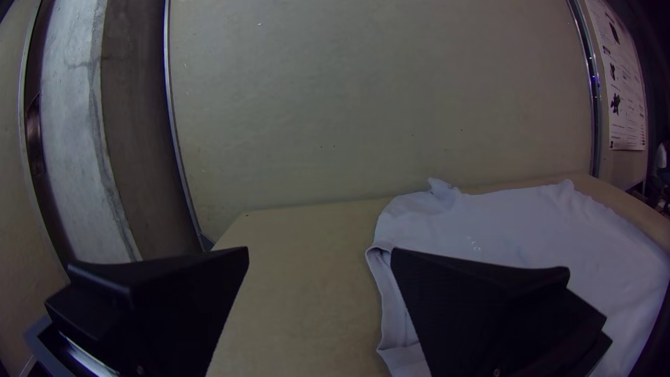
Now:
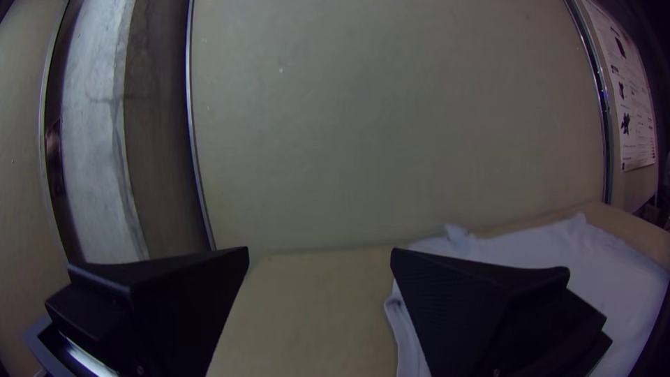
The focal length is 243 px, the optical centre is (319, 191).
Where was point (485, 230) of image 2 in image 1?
[470, 188]
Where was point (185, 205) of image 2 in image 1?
[162, 164]
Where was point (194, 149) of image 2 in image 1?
[171, 106]
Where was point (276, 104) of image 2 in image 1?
[254, 56]
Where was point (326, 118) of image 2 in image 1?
[305, 68]
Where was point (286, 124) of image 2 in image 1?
[264, 76]
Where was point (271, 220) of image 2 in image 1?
[248, 175]
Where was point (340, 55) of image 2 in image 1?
[320, 8]
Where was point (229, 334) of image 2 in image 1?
hidden
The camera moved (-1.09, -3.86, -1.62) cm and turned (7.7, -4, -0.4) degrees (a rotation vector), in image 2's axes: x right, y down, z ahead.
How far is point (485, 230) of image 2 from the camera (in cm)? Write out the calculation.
Same point in image 1: (470, 188)
Lens distortion: too large to triangulate
Estimated depth ≈ 51.7 cm
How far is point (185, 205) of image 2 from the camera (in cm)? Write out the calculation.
Same point in image 1: (162, 164)
Lens distortion: too large to triangulate
Estimated depth ≈ 60.9 cm
